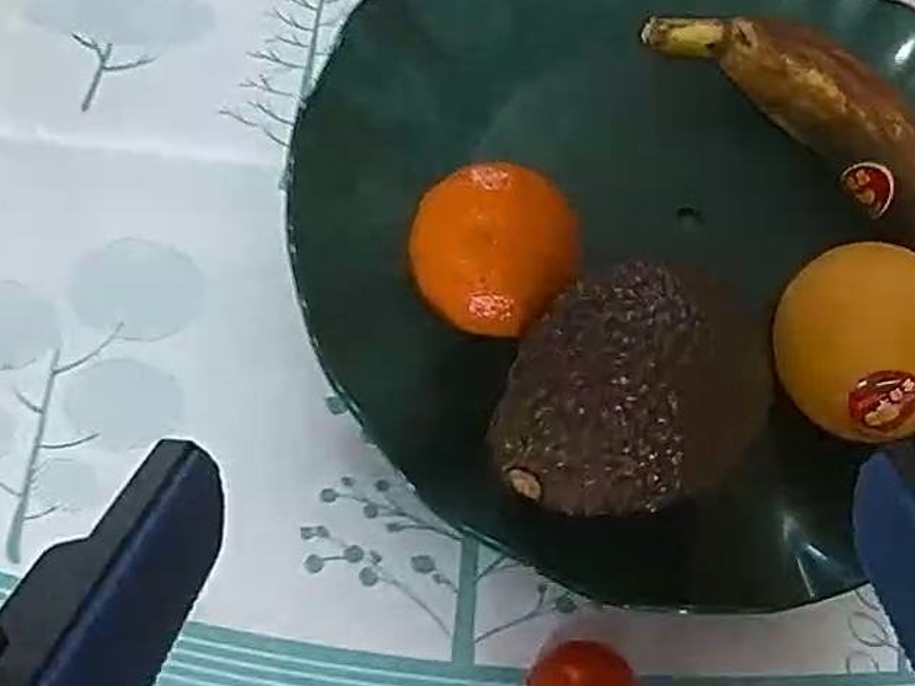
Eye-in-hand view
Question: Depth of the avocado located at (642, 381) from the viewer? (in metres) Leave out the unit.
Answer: 0.194

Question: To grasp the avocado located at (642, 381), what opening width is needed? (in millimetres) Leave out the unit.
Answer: 60

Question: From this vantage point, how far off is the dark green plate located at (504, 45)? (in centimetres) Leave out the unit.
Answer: 29.7

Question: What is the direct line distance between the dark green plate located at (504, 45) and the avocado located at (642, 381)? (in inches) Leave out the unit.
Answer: 5.6

